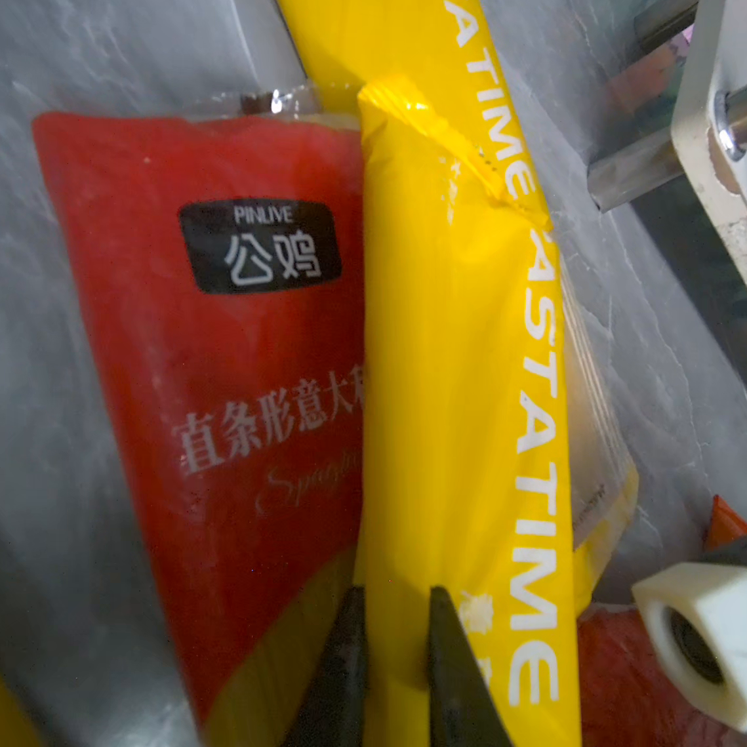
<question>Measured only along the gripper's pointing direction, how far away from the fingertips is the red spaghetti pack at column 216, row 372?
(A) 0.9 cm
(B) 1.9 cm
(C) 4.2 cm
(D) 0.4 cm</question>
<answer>(B) 1.9 cm</answer>
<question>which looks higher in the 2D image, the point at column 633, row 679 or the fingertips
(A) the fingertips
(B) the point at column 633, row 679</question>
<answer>(A) the fingertips</answer>
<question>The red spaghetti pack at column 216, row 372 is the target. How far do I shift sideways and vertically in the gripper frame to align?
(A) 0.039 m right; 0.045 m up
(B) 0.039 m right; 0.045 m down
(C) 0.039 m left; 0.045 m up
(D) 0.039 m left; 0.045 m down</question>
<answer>(C) 0.039 m left; 0.045 m up</answer>
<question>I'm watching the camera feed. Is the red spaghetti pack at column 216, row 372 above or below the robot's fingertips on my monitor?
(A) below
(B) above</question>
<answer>(B) above</answer>
